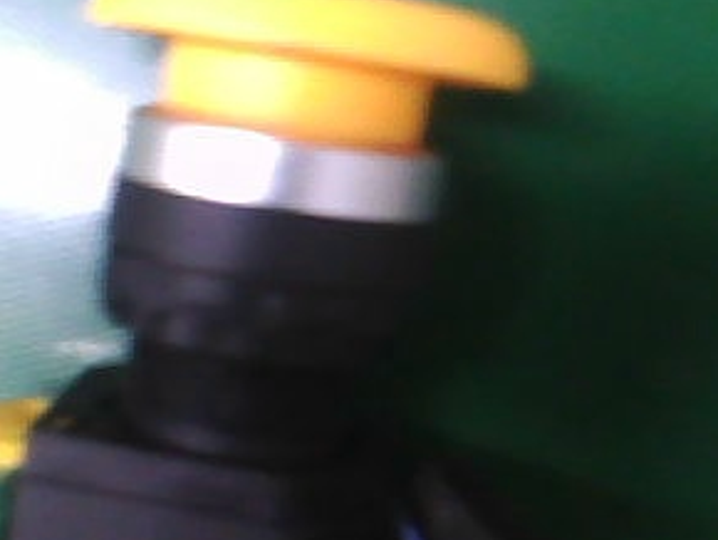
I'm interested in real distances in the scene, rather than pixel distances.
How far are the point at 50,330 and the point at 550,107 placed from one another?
57mm

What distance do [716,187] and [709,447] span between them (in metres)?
0.03

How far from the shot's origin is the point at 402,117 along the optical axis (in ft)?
0.32

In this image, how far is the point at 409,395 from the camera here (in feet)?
0.42

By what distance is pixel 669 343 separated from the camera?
0.13 metres

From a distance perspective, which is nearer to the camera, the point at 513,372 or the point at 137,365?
the point at 137,365

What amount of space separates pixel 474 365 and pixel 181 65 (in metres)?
0.05

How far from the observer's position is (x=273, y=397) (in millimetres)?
97

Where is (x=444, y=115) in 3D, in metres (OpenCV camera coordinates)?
(0.009, -0.016, 0.128)

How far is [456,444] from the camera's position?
5.13 inches

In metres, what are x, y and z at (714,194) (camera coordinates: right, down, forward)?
(0.035, -0.008, 0.130)

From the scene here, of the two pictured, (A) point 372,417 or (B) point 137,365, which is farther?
(A) point 372,417

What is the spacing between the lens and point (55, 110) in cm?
12.6

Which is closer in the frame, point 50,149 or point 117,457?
point 117,457

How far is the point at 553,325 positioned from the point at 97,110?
0.172ft

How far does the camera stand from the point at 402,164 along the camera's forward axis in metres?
0.09

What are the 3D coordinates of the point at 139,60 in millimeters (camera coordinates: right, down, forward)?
(-23, -22, 126)

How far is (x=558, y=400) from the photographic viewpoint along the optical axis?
0.428 ft

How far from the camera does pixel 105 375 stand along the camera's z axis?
0.375ft

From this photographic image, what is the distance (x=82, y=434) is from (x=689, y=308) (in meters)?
0.07

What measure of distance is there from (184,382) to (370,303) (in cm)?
1.6
